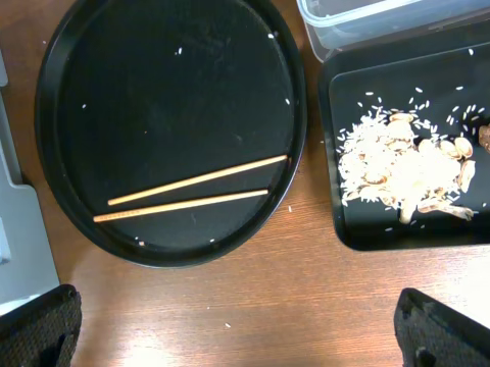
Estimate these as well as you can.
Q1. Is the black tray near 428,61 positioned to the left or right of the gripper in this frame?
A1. right

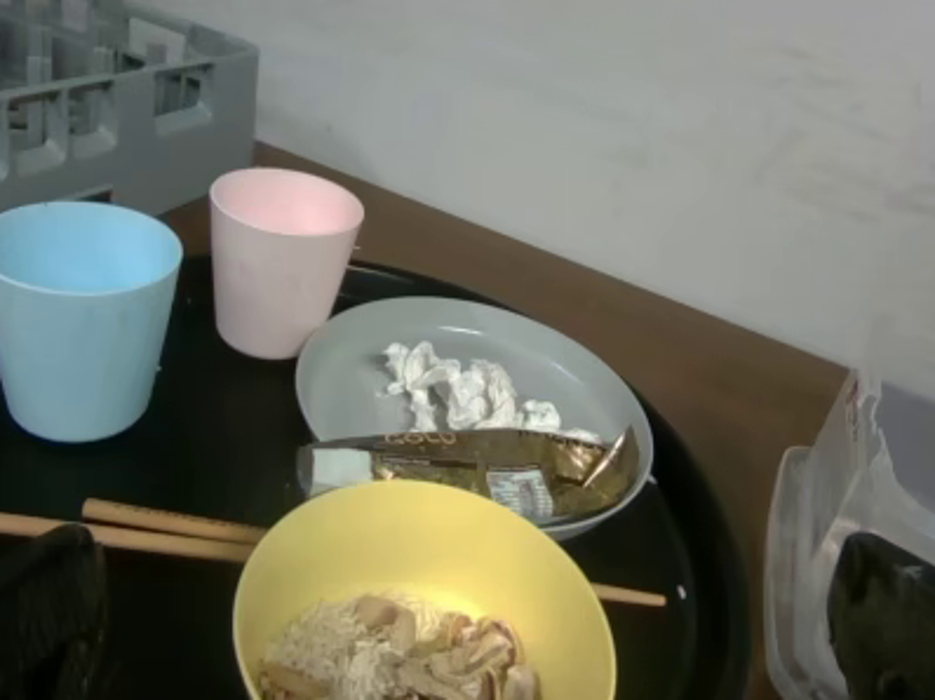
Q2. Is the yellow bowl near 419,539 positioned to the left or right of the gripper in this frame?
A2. left

